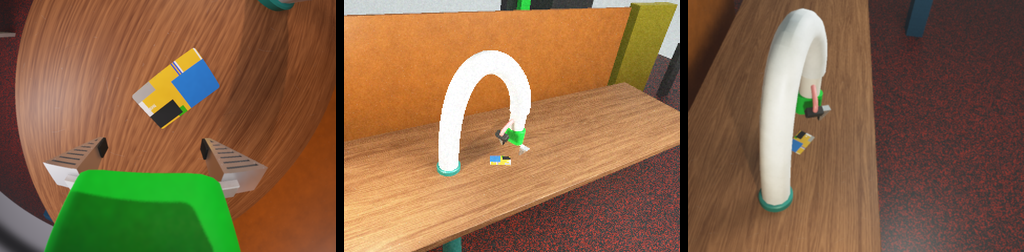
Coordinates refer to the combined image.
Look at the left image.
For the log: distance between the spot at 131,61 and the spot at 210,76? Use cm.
8.6cm
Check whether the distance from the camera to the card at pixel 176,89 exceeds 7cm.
yes
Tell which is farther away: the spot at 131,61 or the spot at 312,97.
the spot at 312,97
